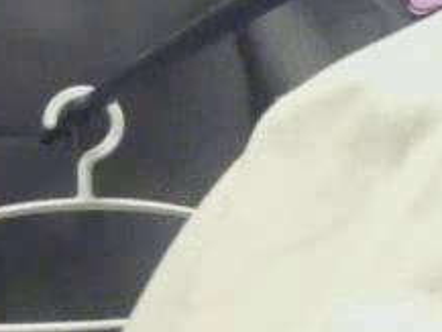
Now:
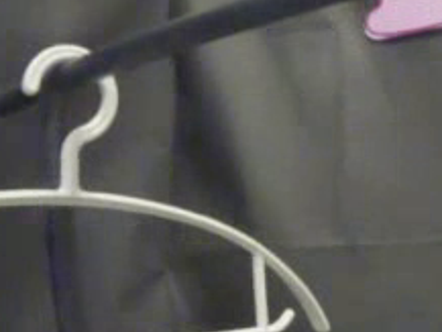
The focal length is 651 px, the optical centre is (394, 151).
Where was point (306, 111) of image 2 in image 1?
hidden
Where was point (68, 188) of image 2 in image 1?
[83, 196]
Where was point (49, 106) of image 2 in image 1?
[71, 134]
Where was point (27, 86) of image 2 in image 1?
[47, 123]
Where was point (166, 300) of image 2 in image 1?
hidden
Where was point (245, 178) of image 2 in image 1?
hidden
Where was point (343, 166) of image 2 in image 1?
hidden
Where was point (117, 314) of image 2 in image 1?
hidden
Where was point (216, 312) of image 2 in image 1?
hidden
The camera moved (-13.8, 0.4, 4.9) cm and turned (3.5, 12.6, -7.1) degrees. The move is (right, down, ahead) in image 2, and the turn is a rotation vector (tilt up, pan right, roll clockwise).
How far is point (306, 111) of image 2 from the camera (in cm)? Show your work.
Same point in image 1: hidden, so can't triangulate
Estimated depth ≈ 102.5 cm
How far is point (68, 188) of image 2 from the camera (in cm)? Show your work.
Same point in image 1: (83, 196)
Lens distortion: too large to triangulate
Estimated depth ≈ 33.0 cm
